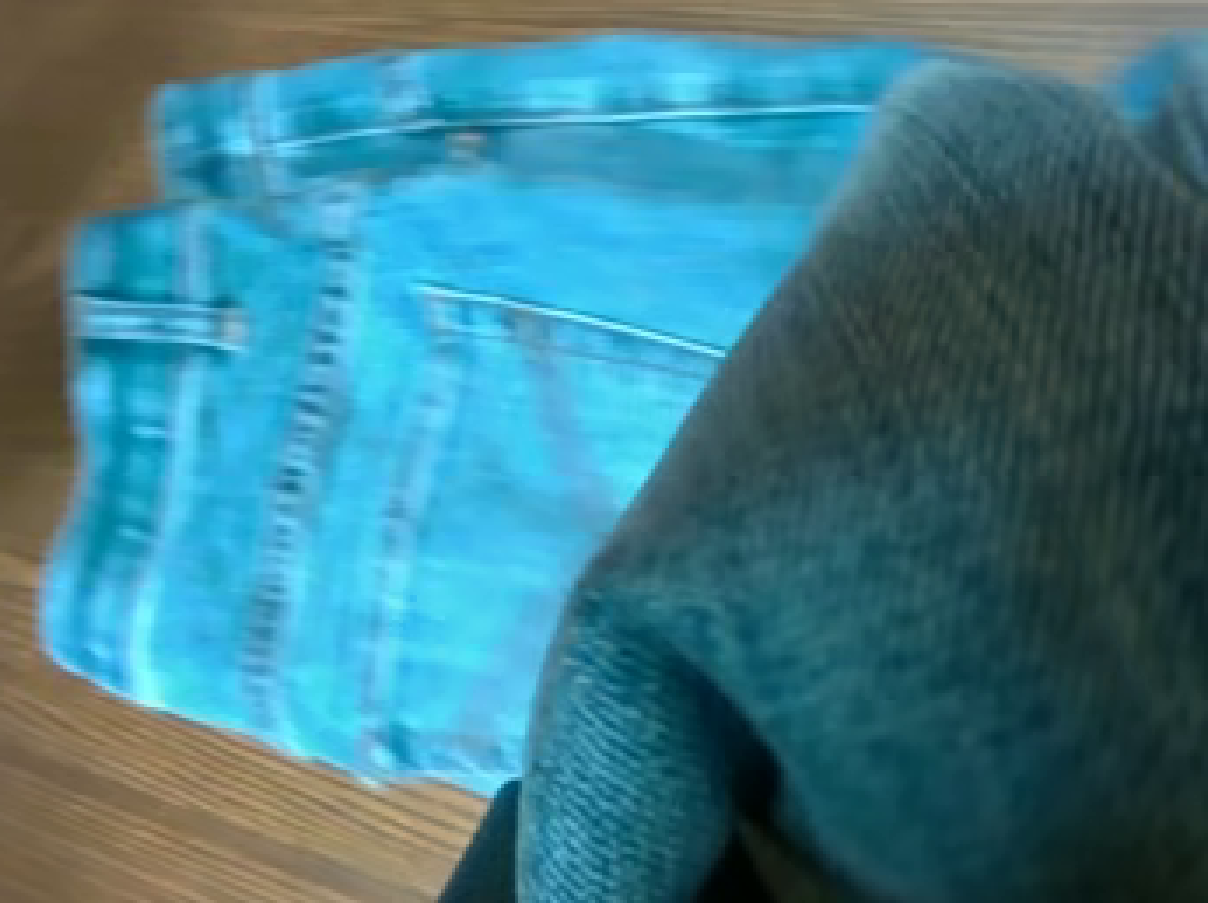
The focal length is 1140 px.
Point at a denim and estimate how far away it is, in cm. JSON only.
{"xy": [407, 327], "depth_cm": 33.5}
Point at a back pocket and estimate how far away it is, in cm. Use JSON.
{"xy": [554, 393], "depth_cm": 32.3}
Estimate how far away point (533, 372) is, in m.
0.32
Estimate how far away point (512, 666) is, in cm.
31.9
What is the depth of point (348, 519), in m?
0.34
